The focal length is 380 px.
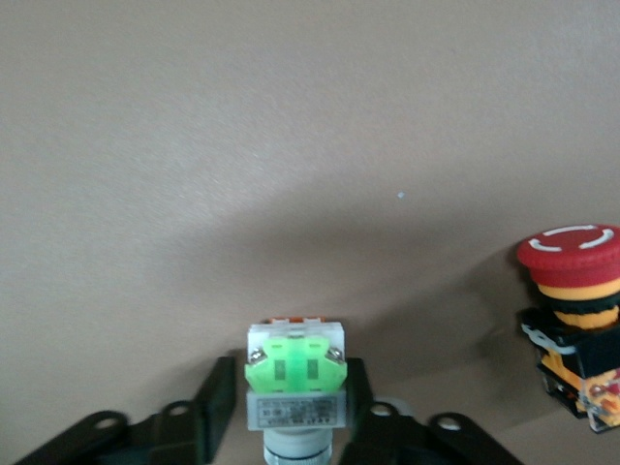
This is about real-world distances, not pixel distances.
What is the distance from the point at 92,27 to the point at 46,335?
0.429ft

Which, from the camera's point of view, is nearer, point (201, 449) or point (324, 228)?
point (201, 449)

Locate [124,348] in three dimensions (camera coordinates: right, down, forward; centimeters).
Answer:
(-8.3, 4.9, 16.4)

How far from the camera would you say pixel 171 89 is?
15.4 centimetres

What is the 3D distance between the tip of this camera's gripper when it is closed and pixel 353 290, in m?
0.05

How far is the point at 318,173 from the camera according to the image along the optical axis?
160 mm

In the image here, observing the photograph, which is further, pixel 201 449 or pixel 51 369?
pixel 51 369

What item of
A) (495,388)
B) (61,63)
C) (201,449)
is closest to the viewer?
(201,449)

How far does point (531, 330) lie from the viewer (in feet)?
0.53

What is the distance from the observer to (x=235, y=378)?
0.17 metres

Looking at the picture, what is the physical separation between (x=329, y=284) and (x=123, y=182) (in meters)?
0.10

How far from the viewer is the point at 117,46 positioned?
0.496 ft

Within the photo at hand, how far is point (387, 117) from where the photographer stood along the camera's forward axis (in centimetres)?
15.8

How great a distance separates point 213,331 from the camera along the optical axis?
6.48 inches

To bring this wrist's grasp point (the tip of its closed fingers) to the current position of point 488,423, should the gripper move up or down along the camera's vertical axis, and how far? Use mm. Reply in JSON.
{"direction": "down", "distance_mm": 26}

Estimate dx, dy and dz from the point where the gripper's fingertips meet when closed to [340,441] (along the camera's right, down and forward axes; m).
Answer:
(0.023, 0.034, 0.011)

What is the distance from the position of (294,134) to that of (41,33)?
10.9 cm

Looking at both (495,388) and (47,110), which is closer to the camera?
(47,110)

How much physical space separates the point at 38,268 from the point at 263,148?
109 millimetres

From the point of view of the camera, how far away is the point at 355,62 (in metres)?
0.15

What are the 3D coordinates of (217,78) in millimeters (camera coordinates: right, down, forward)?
(-39, -65, 154)

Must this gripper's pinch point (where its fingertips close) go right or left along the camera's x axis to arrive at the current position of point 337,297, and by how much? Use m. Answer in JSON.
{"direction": "right", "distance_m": 0.021}

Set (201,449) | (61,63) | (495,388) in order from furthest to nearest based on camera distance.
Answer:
1. (495,388)
2. (61,63)
3. (201,449)

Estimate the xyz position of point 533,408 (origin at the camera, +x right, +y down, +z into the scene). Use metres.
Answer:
(0.105, 0.082, 0.177)

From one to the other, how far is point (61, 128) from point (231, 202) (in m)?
0.08

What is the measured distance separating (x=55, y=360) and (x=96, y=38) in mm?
138

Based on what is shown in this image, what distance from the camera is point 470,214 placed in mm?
164
